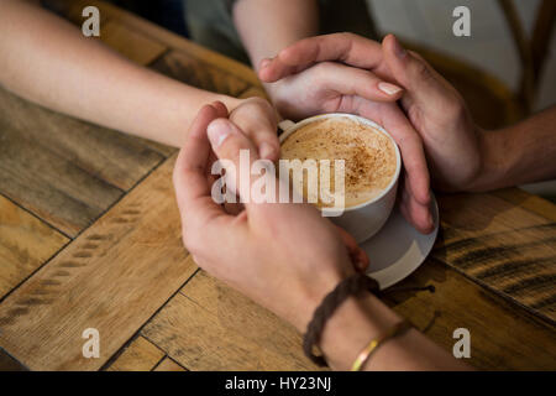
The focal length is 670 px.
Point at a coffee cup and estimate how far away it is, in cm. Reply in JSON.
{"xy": [376, 203], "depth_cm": 50.9}
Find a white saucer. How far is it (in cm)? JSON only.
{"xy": [398, 249], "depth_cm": 54.8}
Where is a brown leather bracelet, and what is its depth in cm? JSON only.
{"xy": [330, 307], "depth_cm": 46.8}
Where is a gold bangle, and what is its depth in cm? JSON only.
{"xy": [378, 343], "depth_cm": 46.4}
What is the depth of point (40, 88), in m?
0.653
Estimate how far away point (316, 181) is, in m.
0.534
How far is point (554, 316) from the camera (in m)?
0.521
